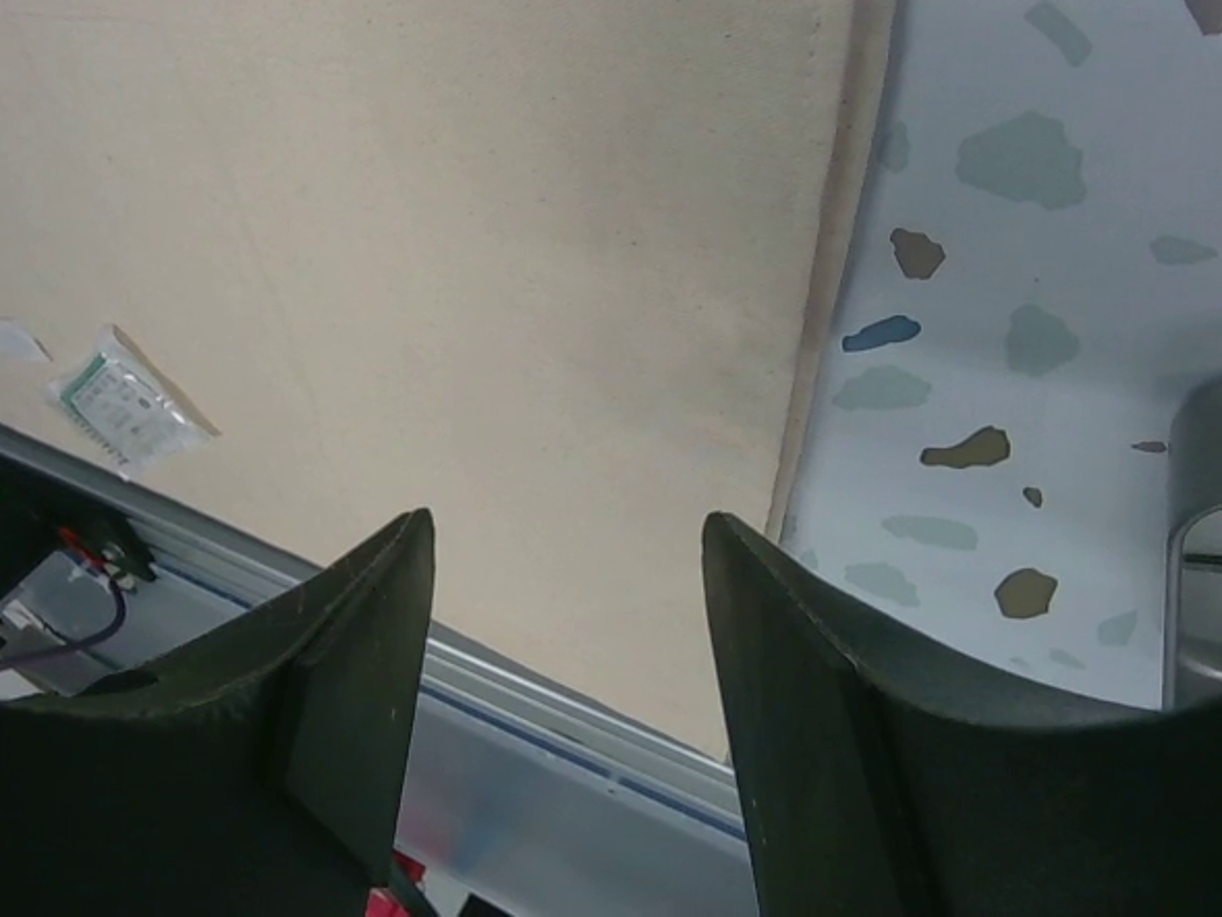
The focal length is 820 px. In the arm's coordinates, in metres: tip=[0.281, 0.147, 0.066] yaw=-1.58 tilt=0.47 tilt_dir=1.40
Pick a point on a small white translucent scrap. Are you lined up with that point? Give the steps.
Small white translucent scrap: pixel (3, 337)
Where the gripper would land: (676, 358)
Offset right in the image ≈ -0.324 m
Offset up in the image ≈ -0.118 m (measured parallel to the ground, though from here the point appears above the landing spot)
Image right, in the arm's axes = (cos(yaw), sin(yaw)) = (cos(-1.58), sin(-1.58)) = (-0.009, -1.000)
Image up, in the arm's axes = (-sin(yaw), cos(yaw)) = (1.000, -0.009)
Move = offset right · image right + offset up · image up = -0.324 · (-0.009, -1.000) + (-0.118) · (1.000, -0.009) = (-0.115, 0.325) m
Target = tip + move = (0.281, 0.147) + (-0.115, 0.325) = (0.166, 0.472) m
Distance to move = √((-0.115)² + 0.325²) = 0.345 m
Lined up (within 0.02 m)? 0.345 ≥ 0.02, so no
